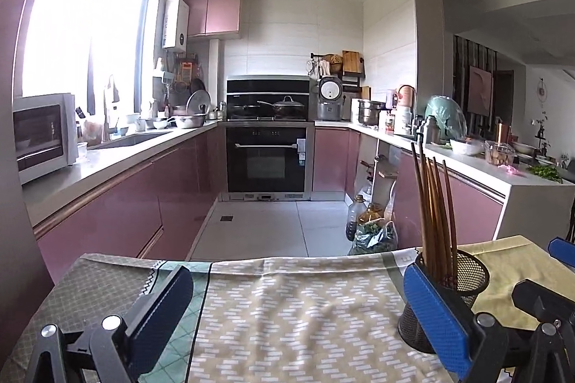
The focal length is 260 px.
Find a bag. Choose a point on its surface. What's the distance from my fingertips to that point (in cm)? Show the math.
Where the fingertips would meet: pixel (297, 260), depth ≈ 13.1 cm
Bag: pixel (376, 236), depth ≈ 142.1 cm
Forward = object depth - fingertip depth = 142.1 - 13.1 = 129.0 cm
Right of the fingertips ≈ 44.4 cm
Down from the fingertips ≈ 21.9 cm
Total distance = sqrt(forward^2 + right^2 + down^2) = sqrt(129.0^2 + 44.4^2 + 21.9^2) = 138.2 cm
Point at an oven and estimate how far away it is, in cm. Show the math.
Position in the image: (269, 158)
Opposite edges: (226, 160), (312, 162)
Size in pixels = sqrt((312 - 226)^2 + (162 - 160)^2) = 86 px
Physical size ≈ 82.1 cm
Distance from the camera = focal length * physical size / size in pixels = 260 * 82.1 / 86 = 248.2 cm
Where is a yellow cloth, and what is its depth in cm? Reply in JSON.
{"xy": [513, 259], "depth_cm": 37.8}
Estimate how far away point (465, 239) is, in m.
0.840
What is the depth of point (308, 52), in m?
2.657
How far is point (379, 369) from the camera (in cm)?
21.9
